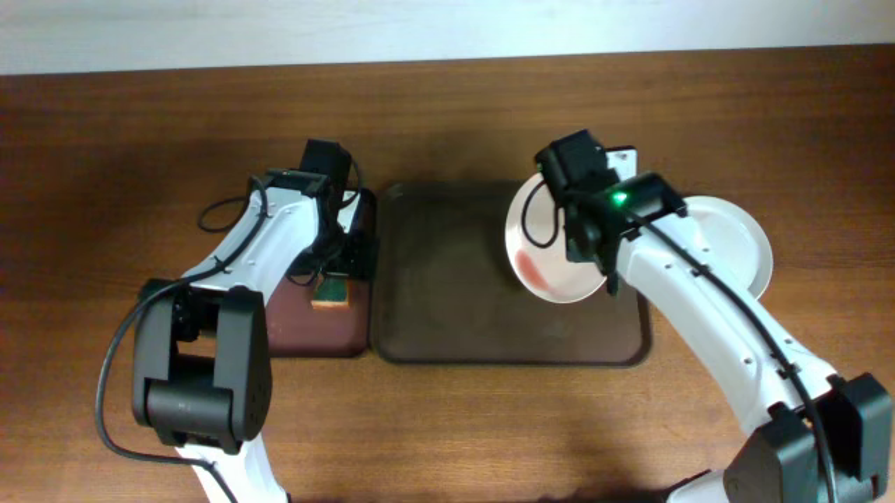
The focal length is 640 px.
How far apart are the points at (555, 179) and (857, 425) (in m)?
0.33
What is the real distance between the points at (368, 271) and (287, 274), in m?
0.11
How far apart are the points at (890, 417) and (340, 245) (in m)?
0.58
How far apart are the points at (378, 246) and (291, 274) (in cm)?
12.1
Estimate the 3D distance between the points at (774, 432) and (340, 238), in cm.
53.0
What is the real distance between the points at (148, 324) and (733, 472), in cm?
45.1
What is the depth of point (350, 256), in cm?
83.4
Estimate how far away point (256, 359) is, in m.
0.50
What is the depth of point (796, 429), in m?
0.41
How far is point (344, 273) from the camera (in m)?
0.83
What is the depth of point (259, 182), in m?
0.65
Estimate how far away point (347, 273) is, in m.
0.83
